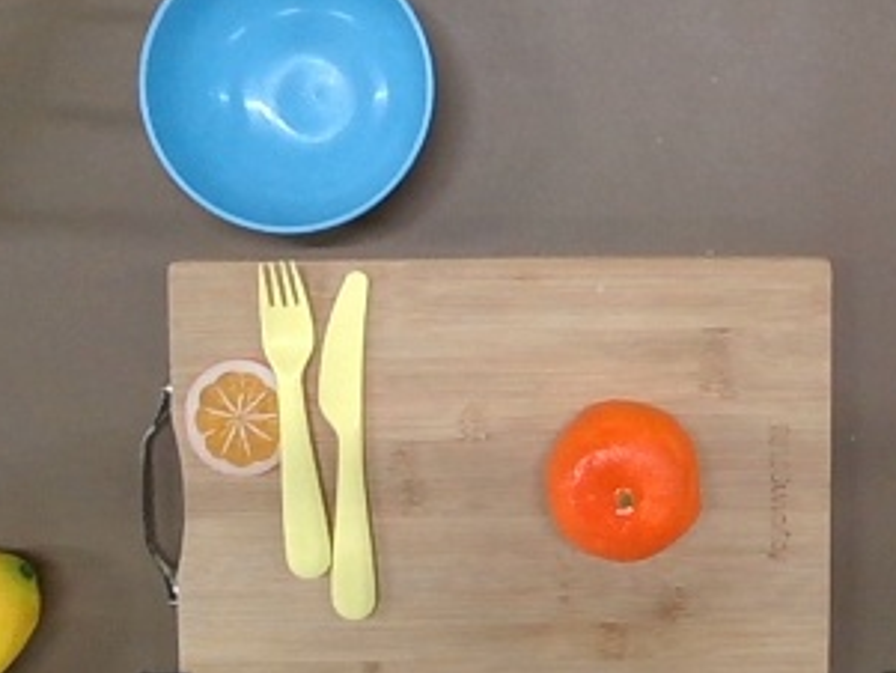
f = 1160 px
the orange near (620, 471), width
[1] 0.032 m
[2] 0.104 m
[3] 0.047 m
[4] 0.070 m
4
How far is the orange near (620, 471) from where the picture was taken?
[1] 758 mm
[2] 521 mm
2
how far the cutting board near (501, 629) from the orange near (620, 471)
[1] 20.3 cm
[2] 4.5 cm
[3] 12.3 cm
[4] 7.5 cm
3
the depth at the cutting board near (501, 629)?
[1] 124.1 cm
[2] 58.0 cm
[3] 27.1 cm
2
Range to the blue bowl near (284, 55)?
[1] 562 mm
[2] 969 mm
1
